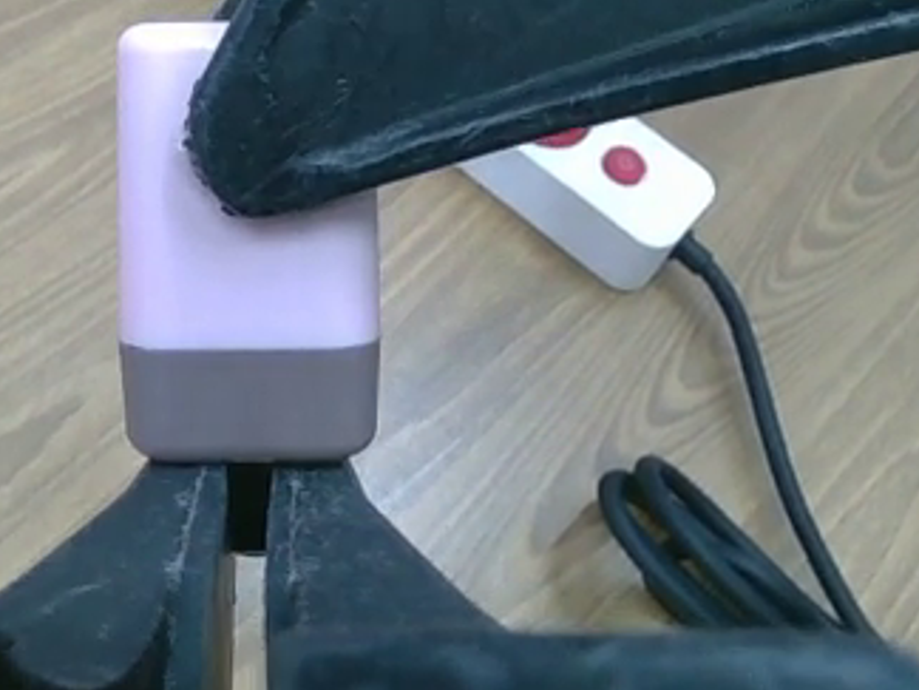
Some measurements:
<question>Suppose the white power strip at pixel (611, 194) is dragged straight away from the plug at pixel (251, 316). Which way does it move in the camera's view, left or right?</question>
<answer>Right</answer>
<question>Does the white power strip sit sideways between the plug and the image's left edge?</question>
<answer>No</answer>
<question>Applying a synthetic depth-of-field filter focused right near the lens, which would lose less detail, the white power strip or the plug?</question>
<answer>The plug</answer>
